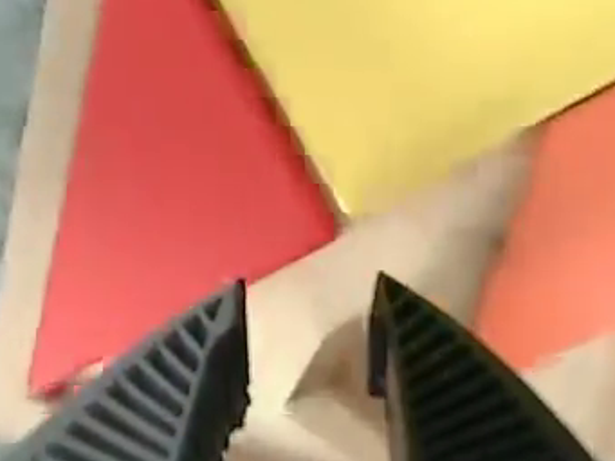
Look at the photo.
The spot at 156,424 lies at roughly 0.095 meters from the camera.
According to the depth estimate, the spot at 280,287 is 0.142 meters from the camera.
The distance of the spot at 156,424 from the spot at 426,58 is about 0.068 meters.
